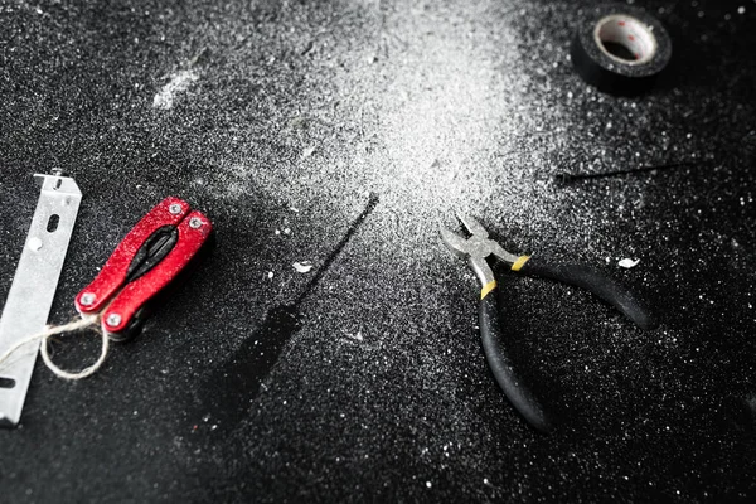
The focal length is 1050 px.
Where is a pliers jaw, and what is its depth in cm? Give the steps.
Position in the image: (476, 248)
Edge pixels: (441, 226), (494, 277)
Apparent size = √((494 - 441)² + (277 - 226)²) = 74 px
Actual size ≈ 3.9 cm
Distance from the camera = focal length · actual size / apparent size = 1050 · 3.9 / 74 = 55.3 cm
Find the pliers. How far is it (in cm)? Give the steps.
Position in the image: (492, 308)
Edge pixels: (461, 214), (552, 426)
Apparent size = √((552 - 461)² + (426 - 214)²) = 231 px
Actual size ≈ 11.9 cm
Distance from the camera = focal length · actual size / apparent size = 1050 · 11.9 / 231 = 54.1 cm
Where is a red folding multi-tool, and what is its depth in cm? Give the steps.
Position in the image: (144, 266)
Edge pixels: (101, 323), (192, 211)
Apparent size = √((192 - 101)² + (323 - 211)²) = 144 px
Actual size ≈ 7.1 cm
Distance from the camera = focal length · actual size / apparent size = 1050 · 7.1 / 144 = 51.8 cm
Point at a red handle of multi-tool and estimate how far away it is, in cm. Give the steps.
Position in the image: (158, 274)
Edge pixels: (105, 330), (208, 219)
Apparent size = √((208 - 105)² + (330 - 219)²) = 151 px
Actual size ≈ 7.4 cm
Distance from the camera = focal length · actual size / apparent size = 1050 · 7.4 / 151 = 51.5 cm
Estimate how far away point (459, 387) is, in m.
0.535
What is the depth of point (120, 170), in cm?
57.3
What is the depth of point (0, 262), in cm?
54.0
